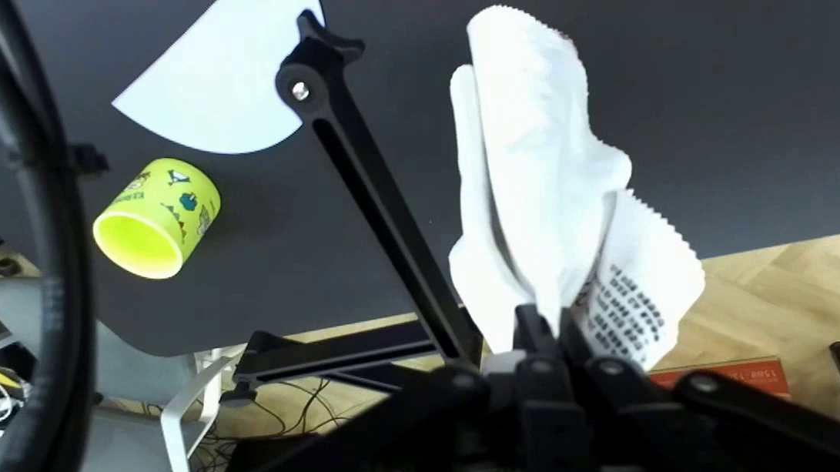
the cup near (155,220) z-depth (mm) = 537
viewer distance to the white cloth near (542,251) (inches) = 6.4
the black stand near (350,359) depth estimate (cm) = 46.5
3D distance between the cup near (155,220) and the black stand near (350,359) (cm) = 24.3
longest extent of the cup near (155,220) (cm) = 12.9
